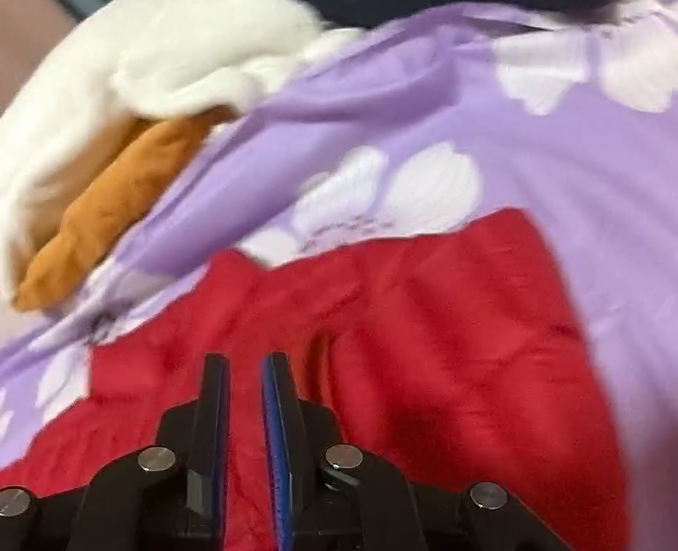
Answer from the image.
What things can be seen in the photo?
A red cloth item, a floral bed covering, a white and brown plush-looking item, and a black gripper are in view.

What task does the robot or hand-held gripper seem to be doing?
Handling or folding a garment

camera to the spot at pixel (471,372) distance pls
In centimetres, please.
about 16.5 cm

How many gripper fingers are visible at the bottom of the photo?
There are two gripper fingers.

